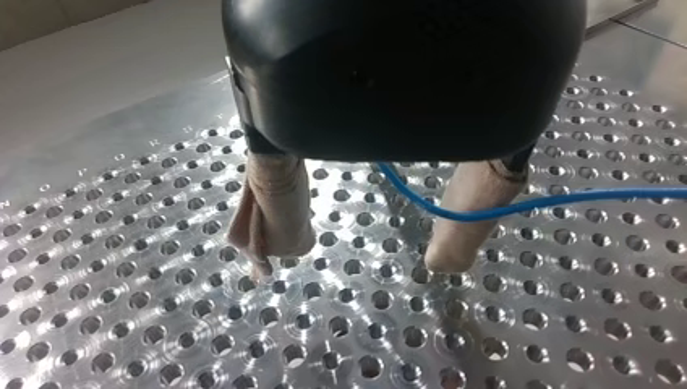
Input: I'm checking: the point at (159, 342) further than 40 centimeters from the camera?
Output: No.
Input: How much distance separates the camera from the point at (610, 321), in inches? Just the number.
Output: 7.0
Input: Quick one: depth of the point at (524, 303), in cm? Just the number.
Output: 18.6
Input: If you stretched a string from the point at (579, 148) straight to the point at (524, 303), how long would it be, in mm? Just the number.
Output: 101
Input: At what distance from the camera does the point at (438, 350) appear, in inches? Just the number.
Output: 6.9
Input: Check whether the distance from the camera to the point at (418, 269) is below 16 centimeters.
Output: No.
